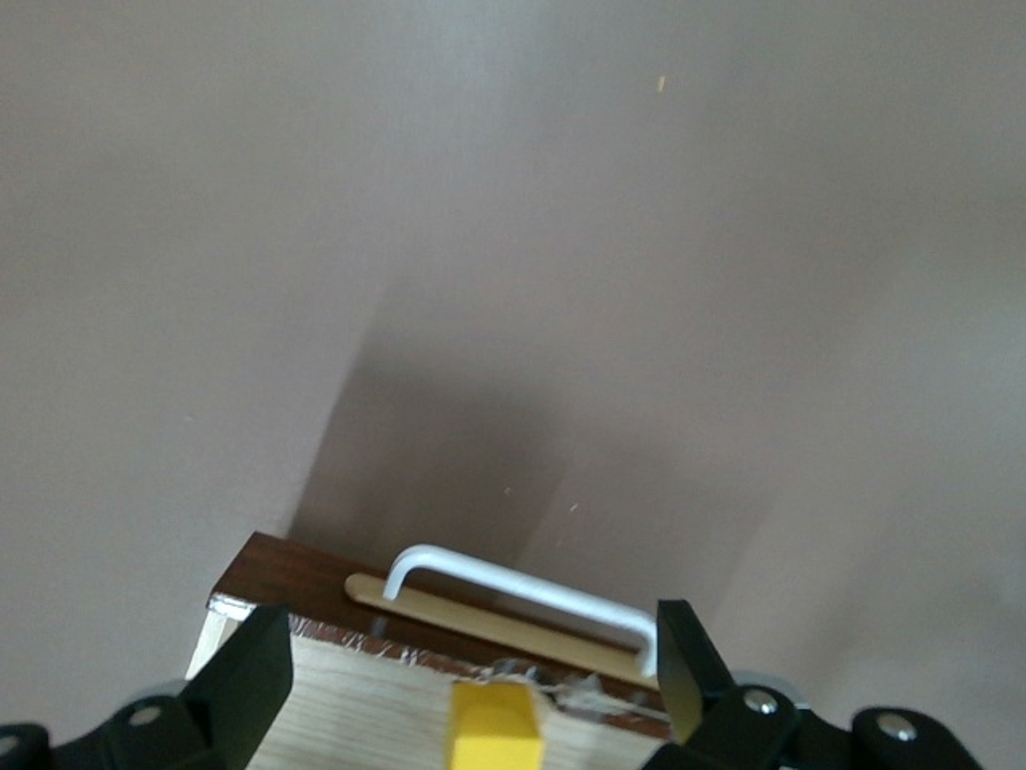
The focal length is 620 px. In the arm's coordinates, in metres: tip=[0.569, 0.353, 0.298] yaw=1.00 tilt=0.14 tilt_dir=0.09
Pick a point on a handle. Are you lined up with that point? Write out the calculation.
Handle: at (419, 557)
Spot straight below the gripper: (463, 378)
Error right in the picture ≈ -0.027 m
Error up in the picture ≈ -0.067 m
Picture right, in the arm's axes = (cos(yaw), sin(yaw)) = (cos(1.00), sin(1.00)) = (0.540, 0.841)
Picture up, in the arm's axes = (-sin(yaw), cos(yaw)) = (-0.841, 0.540)
Move = error right * picture right + error up * picture up = -0.027 * (0.540, 0.841) + (-0.067) * (-0.841, 0.540) = (0.042, -0.059) m
New position = tip + move = (0.569, 0.353) + (0.042, -0.059) = (0.611, 0.294) m
Length of the move = sqrt(0.042^2 + (-0.059)^2) = 0.072 m
Lined up (within 0.02 m)? 0.072 >= 0.02, so no
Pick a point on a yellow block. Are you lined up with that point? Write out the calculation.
Yellow block: at (492, 725)
Spot straight below the gripper: (463, 378)
Error right in the picture ≈ 0.009 m
Error up in the picture ≈ -0.163 m
Picture right, in the arm's axes = (cos(yaw), sin(yaw)) = (cos(1.00), sin(1.00)) = (0.540, 0.841)
Picture up, in the arm's axes = (-sin(yaw), cos(yaw)) = (-0.841, 0.540)
Move = error right * picture right + error up * picture up = 0.009 * (0.540, 0.841) + (-0.163) * (-0.841, 0.540) = (0.142, -0.080) m
New position = tip + move = (0.569, 0.353) + (0.142, -0.080) = (0.711, 0.273) m
Length of the move = sqrt(0.142^2 + (-0.080)^2) = 0.163 m
Lined up (within 0.02 m)? 0.163 >= 0.02, so no
